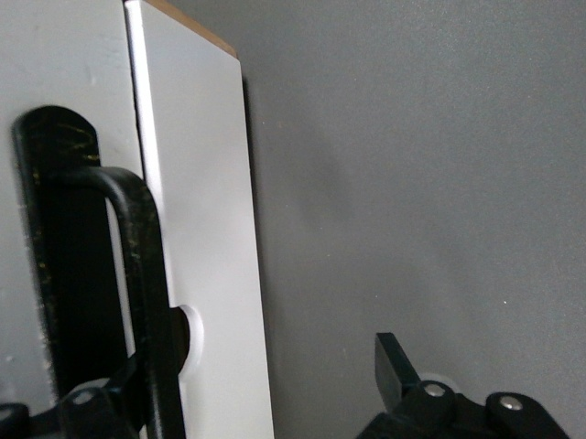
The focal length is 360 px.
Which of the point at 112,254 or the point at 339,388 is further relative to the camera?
the point at 339,388

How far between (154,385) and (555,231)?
236 mm

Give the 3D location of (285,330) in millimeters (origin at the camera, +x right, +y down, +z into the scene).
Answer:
(-8, 86, 284)

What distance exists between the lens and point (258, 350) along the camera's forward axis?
0.271 metres

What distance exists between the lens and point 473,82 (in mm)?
219

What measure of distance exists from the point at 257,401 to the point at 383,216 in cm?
16.7

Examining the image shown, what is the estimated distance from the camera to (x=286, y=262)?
274 mm

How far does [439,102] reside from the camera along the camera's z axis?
226mm

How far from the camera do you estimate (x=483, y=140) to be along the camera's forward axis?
0.222 meters

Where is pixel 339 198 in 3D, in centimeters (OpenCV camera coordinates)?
(3.1, -1.8, 25.5)

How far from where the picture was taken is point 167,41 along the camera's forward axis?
0.173m

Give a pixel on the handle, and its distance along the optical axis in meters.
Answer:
[137, 302], 0.118 meters

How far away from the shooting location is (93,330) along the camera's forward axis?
13.4cm

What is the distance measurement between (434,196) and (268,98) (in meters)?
0.136

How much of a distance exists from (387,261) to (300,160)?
0.313 feet

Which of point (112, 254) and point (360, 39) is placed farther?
point (360, 39)

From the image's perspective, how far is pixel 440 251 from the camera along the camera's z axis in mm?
239

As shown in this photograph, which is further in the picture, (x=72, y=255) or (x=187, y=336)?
(x=187, y=336)
